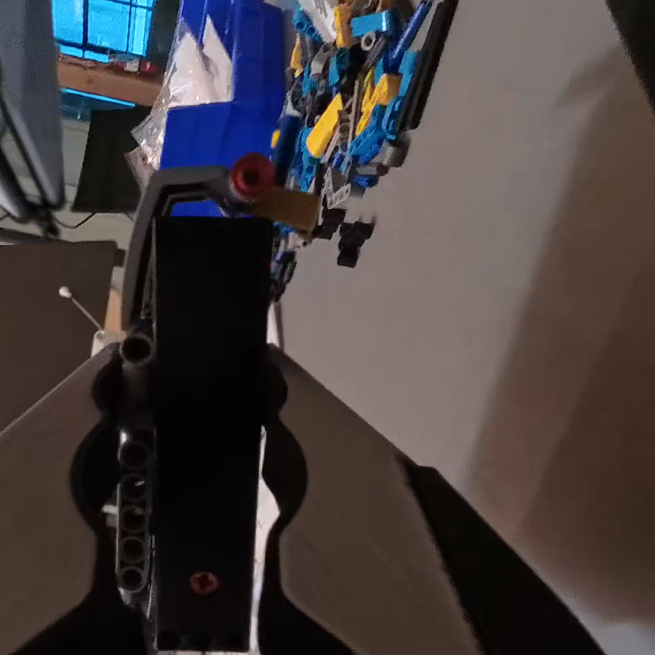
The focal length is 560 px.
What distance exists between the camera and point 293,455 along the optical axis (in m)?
0.10

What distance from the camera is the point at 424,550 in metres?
0.08

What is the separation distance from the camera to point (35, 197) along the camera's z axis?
0.463 ft

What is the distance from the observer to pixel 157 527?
0.386 ft

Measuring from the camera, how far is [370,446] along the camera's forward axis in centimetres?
10.1

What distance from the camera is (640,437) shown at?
132mm

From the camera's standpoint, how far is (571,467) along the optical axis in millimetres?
145

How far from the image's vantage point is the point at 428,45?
26.1 centimetres

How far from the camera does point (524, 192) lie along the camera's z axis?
0.19 meters
